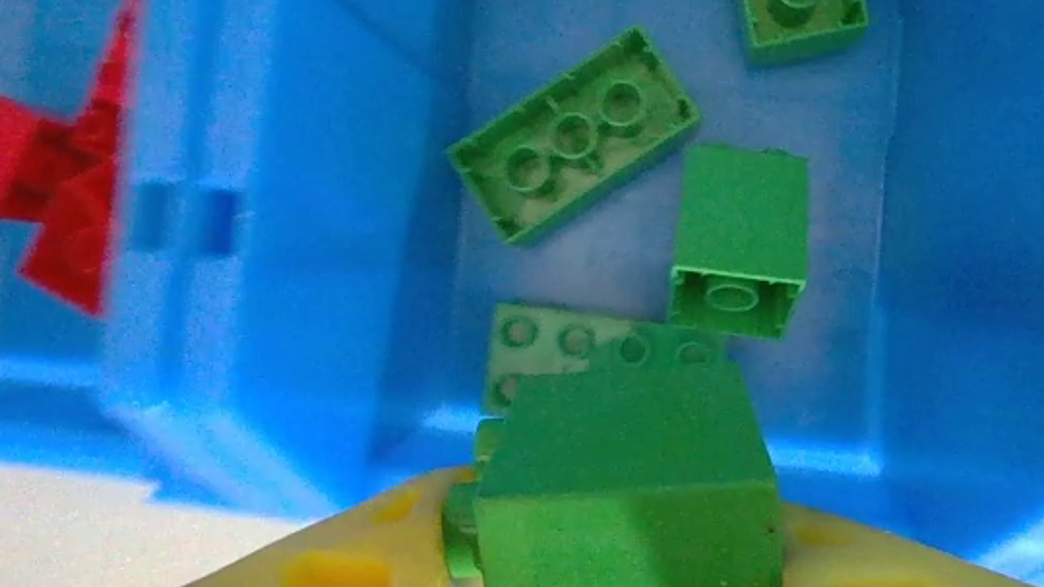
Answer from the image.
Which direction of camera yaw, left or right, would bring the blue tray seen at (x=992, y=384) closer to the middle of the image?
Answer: right
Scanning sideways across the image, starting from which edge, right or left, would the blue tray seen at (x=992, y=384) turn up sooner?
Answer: right
